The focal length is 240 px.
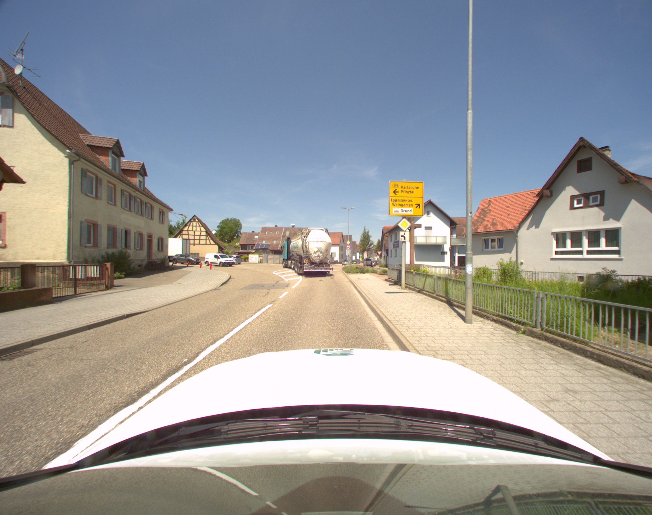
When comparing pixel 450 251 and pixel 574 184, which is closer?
pixel 574 184

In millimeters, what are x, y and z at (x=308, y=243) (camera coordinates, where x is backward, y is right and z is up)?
(-18615, -1727, 984)

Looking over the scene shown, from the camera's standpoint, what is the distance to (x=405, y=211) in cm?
1055

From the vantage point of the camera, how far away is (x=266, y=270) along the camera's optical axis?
27867mm

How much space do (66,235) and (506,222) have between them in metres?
29.0

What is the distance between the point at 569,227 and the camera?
15.6 m

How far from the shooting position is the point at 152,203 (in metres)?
25.4

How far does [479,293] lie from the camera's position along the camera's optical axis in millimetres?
6057

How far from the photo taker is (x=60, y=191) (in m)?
13.4

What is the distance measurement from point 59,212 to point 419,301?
62.1 ft

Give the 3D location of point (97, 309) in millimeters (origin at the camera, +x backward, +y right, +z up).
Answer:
(-6989, -6666, -1515)

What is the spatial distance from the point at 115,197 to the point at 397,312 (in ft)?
73.3

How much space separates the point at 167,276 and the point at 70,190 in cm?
733

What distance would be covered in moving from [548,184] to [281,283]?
18.5 metres

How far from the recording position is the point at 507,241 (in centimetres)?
1872

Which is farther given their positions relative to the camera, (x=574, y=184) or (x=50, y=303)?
(x=574, y=184)

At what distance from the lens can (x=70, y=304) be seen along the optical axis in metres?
7.64

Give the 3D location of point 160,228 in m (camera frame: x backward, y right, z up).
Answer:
(-27.63, -19.28, 3.05)

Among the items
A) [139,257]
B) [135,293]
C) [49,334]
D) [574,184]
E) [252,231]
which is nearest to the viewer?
[49,334]

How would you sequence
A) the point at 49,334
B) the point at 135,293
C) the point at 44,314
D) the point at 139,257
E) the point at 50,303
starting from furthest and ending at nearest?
the point at 139,257 > the point at 135,293 > the point at 50,303 > the point at 44,314 > the point at 49,334

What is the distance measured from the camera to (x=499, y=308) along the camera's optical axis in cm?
520

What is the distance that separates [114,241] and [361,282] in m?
18.6
